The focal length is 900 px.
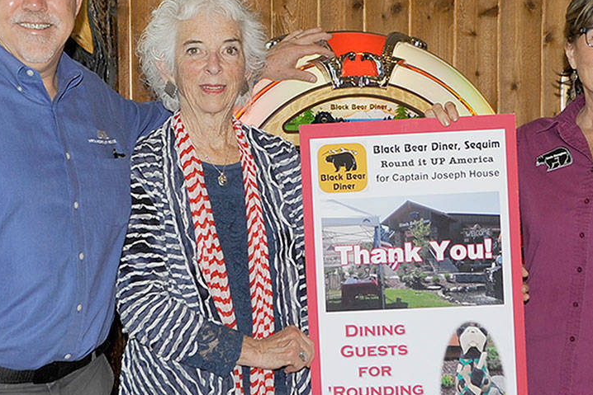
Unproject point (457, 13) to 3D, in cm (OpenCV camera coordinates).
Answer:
(48, -55, 271)

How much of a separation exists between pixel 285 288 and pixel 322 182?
0.22 meters

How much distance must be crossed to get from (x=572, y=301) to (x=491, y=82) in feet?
3.83

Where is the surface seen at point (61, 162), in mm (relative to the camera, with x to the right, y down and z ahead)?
(-418, -63, 1598)

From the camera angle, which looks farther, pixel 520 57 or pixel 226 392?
pixel 520 57

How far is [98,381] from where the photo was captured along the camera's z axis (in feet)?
5.56

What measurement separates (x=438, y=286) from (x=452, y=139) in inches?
11.2

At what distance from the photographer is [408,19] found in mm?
2688

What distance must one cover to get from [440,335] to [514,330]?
139mm

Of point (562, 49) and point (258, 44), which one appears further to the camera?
point (562, 49)

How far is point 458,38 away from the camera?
8.95 ft

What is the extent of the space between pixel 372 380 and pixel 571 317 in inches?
15.8

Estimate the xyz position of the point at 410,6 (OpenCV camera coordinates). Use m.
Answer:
(0.33, -0.56, 2.69)

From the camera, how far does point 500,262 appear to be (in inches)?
67.9

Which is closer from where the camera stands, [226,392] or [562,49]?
[226,392]

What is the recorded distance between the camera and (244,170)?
1715 millimetres

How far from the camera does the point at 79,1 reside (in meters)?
1.69

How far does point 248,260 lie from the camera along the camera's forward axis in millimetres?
1668

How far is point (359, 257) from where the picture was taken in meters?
1.73

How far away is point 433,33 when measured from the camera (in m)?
2.71

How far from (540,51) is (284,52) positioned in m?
1.02
